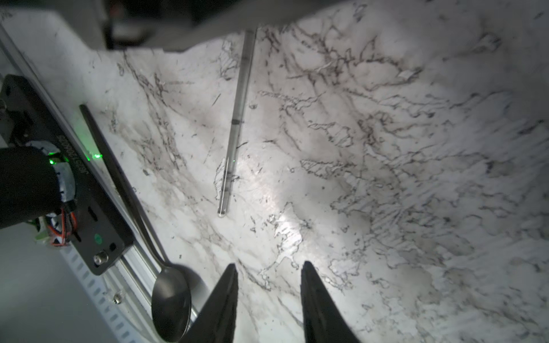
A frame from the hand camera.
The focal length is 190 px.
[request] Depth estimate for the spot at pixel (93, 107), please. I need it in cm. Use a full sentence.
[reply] The photo places the spot at pixel (93, 107) at a depth of 17.4 cm.
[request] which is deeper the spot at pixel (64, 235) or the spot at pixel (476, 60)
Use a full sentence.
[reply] In this photo, of the spot at pixel (64, 235) and the spot at pixel (476, 60), the more distant one is the spot at pixel (64, 235).
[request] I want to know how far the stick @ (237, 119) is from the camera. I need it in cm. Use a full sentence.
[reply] The photo places the stick @ (237, 119) at a depth of 13.4 cm.
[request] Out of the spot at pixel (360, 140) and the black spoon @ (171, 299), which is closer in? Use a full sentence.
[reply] When the spot at pixel (360, 140) and the black spoon @ (171, 299) are compared by distance to the camera, the closer is the spot at pixel (360, 140).
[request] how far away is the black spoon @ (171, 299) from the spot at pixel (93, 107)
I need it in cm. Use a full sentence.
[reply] The distance from the spot at pixel (93, 107) to the black spoon @ (171, 299) is 17.4 cm.
